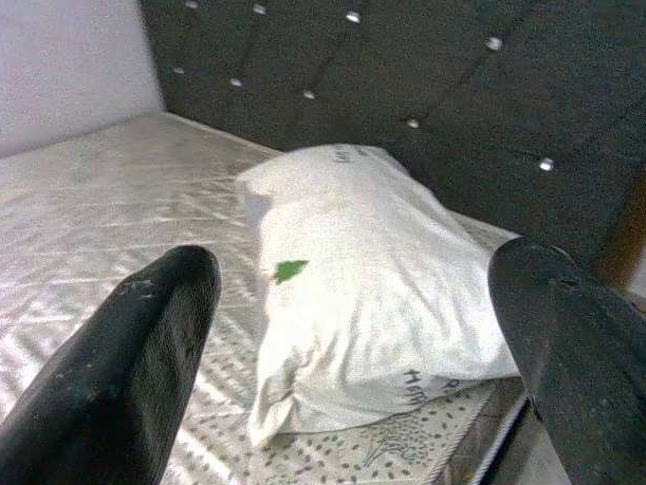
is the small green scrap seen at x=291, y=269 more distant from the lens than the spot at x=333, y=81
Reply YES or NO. NO.
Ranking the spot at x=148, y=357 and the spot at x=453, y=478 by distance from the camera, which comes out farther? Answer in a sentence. The spot at x=453, y=478 is farther.
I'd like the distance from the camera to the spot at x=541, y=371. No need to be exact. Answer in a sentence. I'd estimate 80 mm.
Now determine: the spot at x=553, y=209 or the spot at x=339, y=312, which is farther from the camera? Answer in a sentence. That's the spot at x=553, y=209.
